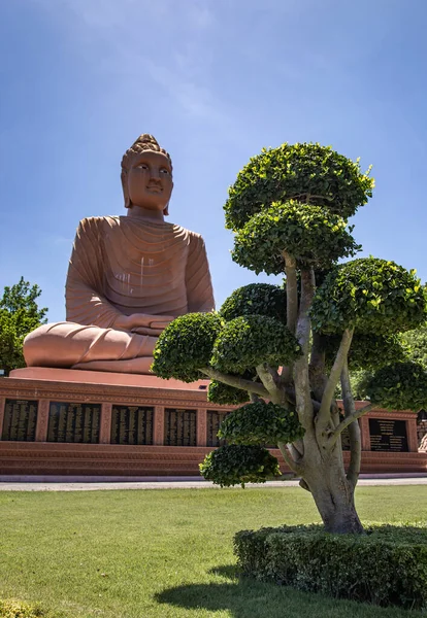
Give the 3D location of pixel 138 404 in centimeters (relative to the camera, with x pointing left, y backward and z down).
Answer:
(181, -1383, 231)

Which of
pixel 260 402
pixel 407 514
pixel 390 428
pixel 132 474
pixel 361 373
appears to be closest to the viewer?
pixel 260 402

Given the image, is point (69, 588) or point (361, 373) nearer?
point (69, 588)

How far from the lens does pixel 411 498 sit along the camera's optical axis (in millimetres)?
9875

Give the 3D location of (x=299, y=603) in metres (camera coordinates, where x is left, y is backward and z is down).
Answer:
(-0.61, -4.04, 2.08)

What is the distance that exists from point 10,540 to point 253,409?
3.03 metres

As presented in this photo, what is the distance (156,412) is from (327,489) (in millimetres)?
8996

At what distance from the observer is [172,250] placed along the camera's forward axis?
18.0 m

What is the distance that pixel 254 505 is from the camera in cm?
899

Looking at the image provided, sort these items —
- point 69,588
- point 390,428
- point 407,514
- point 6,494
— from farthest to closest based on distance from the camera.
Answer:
point 390,428, point 6,494, point 407,514, point 69,588

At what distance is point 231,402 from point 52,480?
697 centimetres

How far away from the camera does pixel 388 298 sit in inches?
181

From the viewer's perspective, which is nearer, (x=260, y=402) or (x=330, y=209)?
(x=260, y=402)

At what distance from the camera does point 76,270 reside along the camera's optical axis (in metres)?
17.2

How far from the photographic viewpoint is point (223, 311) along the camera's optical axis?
6.31m

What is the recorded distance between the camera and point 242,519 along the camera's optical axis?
7.58 metres

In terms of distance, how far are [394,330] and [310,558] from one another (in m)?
2.07

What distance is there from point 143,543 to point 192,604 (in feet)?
6.73

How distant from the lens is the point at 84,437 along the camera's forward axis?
519 inches

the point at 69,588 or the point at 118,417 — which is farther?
the point at 118,417

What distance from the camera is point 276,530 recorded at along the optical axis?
5199 millimetres

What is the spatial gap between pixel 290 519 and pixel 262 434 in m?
3.32

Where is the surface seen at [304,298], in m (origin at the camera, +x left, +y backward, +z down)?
(-0.96, -6.01, -0.11)
